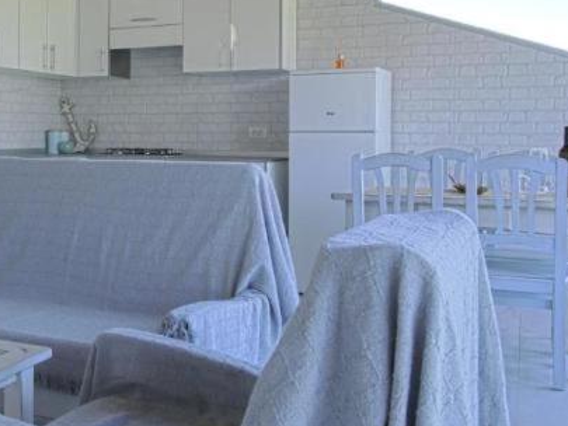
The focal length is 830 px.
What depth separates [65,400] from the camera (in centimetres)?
251

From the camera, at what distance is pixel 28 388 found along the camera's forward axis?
2080mm

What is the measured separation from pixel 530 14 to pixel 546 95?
22.0 inches

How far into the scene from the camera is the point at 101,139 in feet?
22.5

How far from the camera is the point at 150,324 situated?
2.77m

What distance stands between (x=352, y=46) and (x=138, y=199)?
350 centimetres

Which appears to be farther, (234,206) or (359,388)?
(234,206)

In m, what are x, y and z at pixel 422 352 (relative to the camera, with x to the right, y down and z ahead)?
(0.18, 0.18, 1.18)

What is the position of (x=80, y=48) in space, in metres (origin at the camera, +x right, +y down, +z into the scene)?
(-1.63, -1.33, 6.52)

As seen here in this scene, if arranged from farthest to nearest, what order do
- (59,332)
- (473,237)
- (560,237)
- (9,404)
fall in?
(560,237)
(59,332)
(9,404)
(473,237)

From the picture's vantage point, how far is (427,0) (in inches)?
240

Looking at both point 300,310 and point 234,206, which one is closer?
point 300,310

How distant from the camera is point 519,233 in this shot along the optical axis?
3939 mm

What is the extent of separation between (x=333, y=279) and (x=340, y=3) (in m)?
5.29

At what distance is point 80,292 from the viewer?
9.83 feet

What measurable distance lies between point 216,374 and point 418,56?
4.56 m

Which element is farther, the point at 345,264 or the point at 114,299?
the point at 114,299

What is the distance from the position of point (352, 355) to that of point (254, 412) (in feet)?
0.56

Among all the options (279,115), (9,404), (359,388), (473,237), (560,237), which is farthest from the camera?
(279,115)

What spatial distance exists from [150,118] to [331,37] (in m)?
1.58

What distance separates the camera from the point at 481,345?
146 cm

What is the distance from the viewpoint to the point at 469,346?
1359 mm

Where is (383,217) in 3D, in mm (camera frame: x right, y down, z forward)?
(169, 6, 1551)
